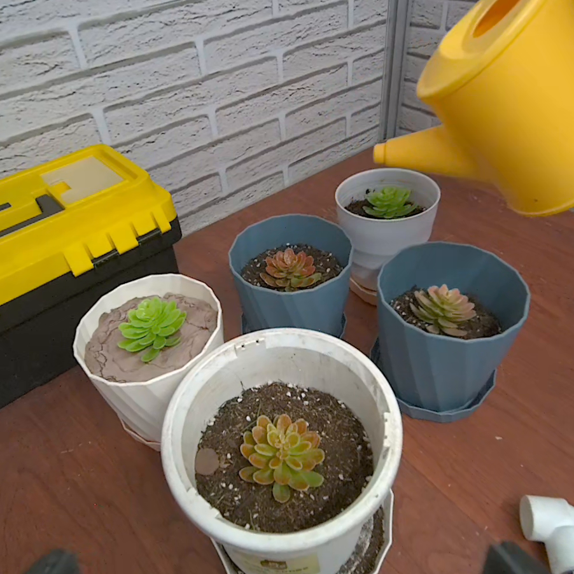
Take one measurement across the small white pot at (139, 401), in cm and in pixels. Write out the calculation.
Physical size ≈ 14.3 cm
Edge pixels: (107, 403), (185, 276)
Size in pixels = sqrt((185 - 107)^2 + (403 - 276)^2) = 149 px
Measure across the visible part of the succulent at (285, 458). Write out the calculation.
Physical size ≈ 5.6 cm
Edge pixels: (247, 458), (323, 458)
Size in pixels = 323 - 247 = 76 px
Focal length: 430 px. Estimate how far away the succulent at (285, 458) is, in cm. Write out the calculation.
Depth = focal length * physical size / size in pixels = 430 * 5.6 / 76 = 31.7 cm
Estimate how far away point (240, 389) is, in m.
0.373
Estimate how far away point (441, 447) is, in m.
0.432
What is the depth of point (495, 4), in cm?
24.6
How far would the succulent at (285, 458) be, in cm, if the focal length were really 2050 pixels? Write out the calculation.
Depth = focal length * physical size / size in pixels = 2050 * 5.6 / 76 = 151.1 cm
